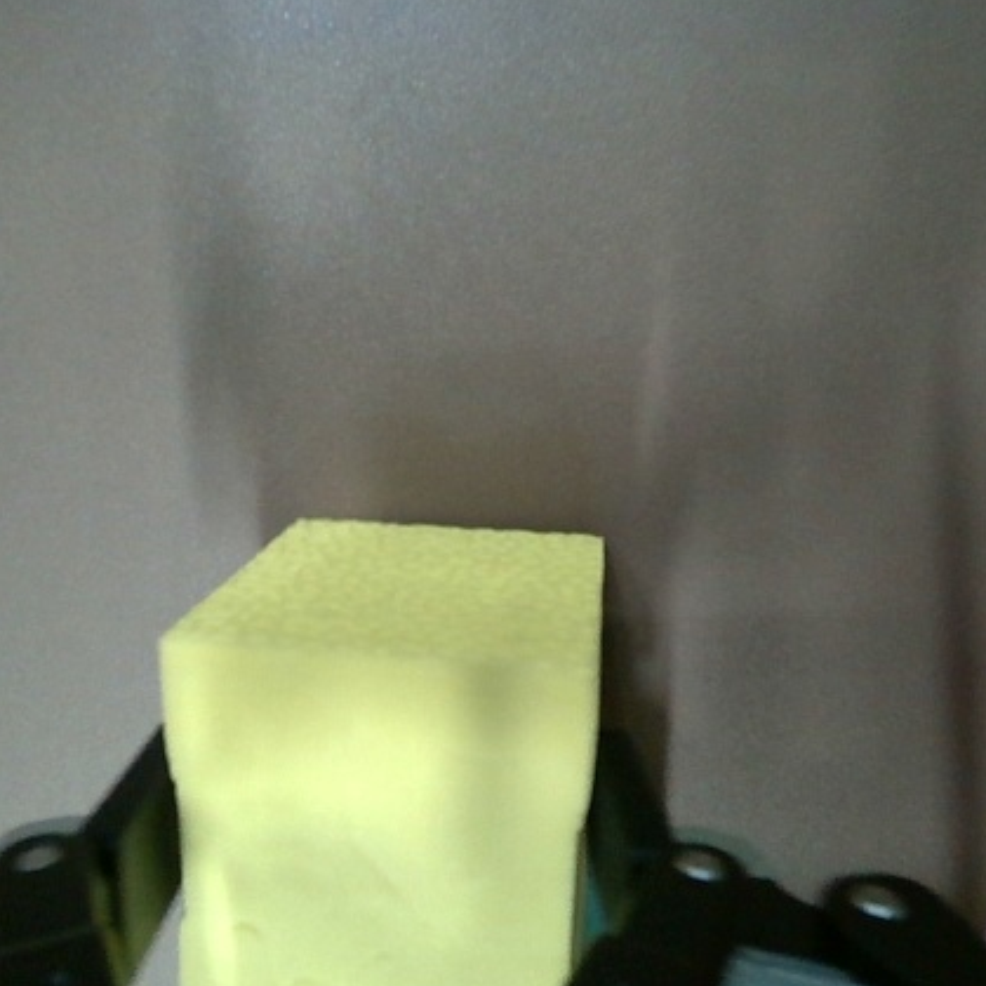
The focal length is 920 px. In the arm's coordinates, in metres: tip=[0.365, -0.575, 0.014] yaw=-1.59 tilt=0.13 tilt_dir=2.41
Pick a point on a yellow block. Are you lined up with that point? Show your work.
Yellow block: pixel (380, 700)
Where the gripper would land: (394, 797)
Gap right in the image ≈ 0.004 m
Gap up in the image ≈ 0.037 m
Image right, in the arm's axes = (cos(yaw), sin(yaw)) = (cos(-1.59), sin(-1.59)) = (-0.019, -1.000)
Image up, in the arm's axes = (-sin(yaw), cos(yaw)) = (1.000, -0.019)
Move = gap right × image right + gap up × image up = 0.004 × (-0.019, -1.000) + 0.037 × (1.000, -0.019) = (0.037, -0.005) m
Goal = tip + move = (0.365, -0.575) + (0.037, -0.005) = (0.402, -0.580) m
Length of the move = √(0.037² + (-0.005)²) = 0.037 m
Lined up (within 0.02 m)? 0.037 ≥ 0.02, so no
